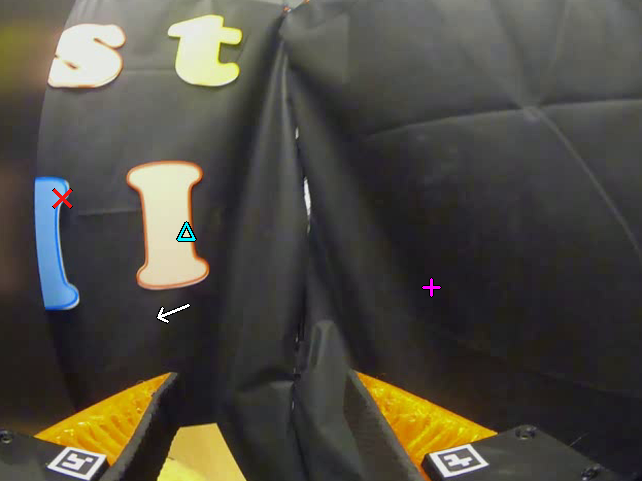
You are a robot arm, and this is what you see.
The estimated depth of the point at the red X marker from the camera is 0.485 metres.
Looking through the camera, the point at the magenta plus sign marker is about 0.478 metres away.
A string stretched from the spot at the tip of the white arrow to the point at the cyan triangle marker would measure 0.230 metres.
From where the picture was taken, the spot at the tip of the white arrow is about 0.648 metres away.
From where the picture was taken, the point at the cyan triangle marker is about 0.666 metres away.
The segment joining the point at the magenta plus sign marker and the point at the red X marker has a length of 0.678 metres.
